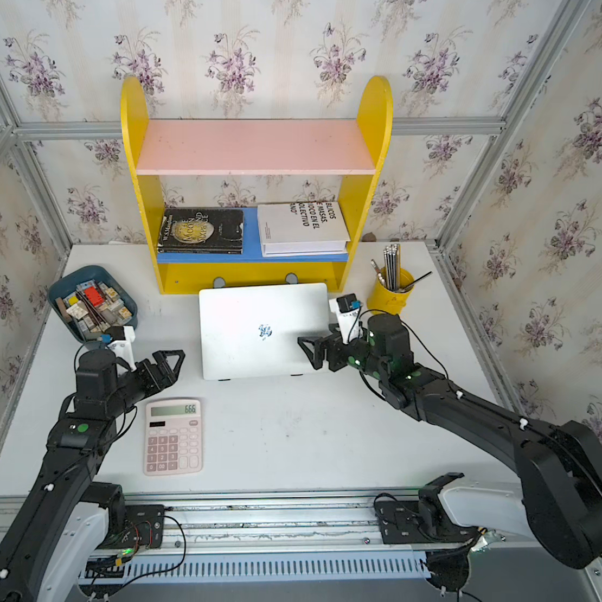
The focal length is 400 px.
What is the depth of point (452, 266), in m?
1.242
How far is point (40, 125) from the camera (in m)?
0.963
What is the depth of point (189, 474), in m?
0.799
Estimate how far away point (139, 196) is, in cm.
84.5
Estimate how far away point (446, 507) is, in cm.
63.1
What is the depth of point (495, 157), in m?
1.016
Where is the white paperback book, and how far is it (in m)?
(283, 229), 1.011 m
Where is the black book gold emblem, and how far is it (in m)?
(183, 230), 1.042 m
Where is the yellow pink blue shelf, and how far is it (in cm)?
(159, 148), 85.5 cm
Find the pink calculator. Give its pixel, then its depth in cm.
(173, 428), 84.4 cm
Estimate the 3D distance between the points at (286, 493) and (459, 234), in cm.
91.1
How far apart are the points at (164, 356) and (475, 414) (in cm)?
49.8
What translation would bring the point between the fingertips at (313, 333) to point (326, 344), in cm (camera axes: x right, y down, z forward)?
0.8, 0.9, -9.4
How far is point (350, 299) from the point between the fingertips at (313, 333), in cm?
14.2
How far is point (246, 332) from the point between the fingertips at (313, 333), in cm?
15.7
